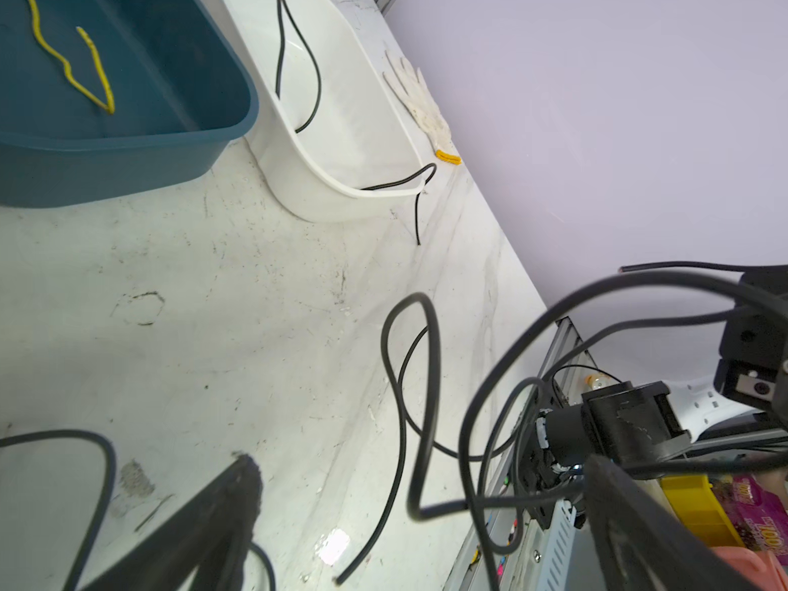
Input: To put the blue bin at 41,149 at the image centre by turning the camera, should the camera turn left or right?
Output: left
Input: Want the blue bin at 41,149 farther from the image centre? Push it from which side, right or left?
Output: right
